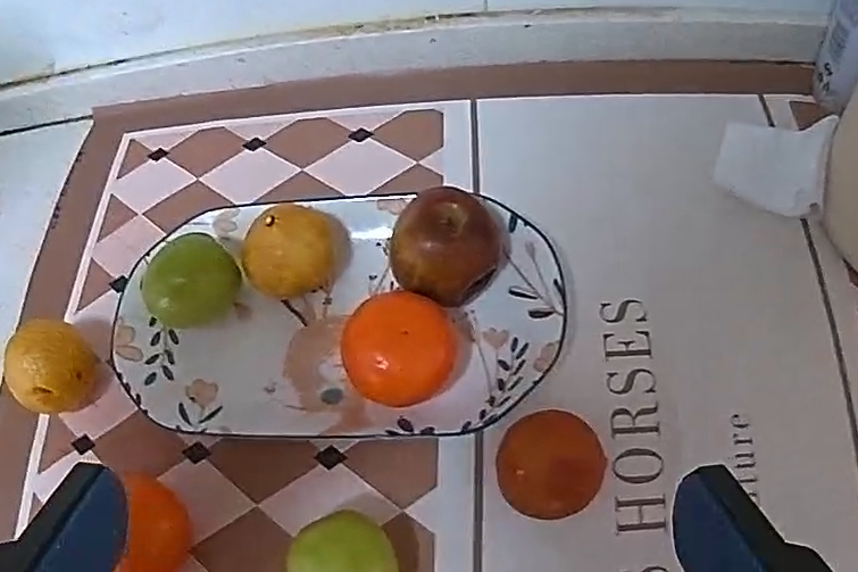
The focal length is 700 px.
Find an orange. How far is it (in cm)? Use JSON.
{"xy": [399, 346], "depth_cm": 36.4}
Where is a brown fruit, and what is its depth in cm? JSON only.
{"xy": [449, 238], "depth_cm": 38.5}
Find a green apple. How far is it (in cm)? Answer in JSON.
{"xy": [342, 562], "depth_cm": 31.8}
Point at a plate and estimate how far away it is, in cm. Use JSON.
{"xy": [260, 372], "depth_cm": 42.3}
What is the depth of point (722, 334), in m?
0.396
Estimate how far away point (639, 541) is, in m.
0.343
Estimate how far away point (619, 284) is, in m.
0.425
